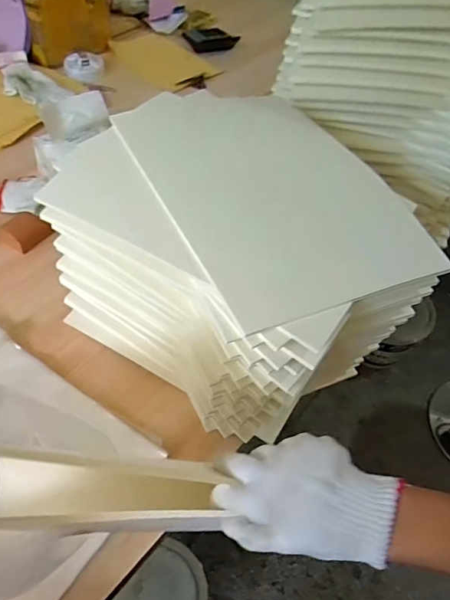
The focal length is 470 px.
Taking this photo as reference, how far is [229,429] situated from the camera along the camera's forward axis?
0.609m

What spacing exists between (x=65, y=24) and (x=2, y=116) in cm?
28.2

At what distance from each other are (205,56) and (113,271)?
879 mm

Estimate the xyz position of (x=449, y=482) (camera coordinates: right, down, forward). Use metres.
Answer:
(0.692, 0.569, 1.449)

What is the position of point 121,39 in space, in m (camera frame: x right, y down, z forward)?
(-0.265, -0.649, 1.240)

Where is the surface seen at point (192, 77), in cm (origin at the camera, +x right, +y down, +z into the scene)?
(-8.3, -52.4, 117.7)

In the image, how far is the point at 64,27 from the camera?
109.6 cm

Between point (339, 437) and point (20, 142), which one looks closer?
point (20, 142)

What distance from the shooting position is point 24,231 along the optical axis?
31.12 inches

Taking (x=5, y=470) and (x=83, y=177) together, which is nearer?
(x=5, y=470)

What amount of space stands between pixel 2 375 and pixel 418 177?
2.329ft

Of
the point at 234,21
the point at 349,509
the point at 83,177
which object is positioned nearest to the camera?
the point at 349,509

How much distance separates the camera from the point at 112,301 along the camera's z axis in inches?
24.46

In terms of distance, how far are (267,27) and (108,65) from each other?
0.438 metres

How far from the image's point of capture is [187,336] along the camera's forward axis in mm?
539

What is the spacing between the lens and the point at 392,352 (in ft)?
5.175

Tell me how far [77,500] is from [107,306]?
0.931 feet

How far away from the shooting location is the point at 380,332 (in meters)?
0.623

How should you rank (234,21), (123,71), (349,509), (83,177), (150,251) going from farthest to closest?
(234,21) > (123,71) > (83,177) > (150,251) > (349,509)

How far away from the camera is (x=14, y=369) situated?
62.0 cm

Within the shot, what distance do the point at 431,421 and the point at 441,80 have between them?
1.251m

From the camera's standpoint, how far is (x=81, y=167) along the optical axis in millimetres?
565
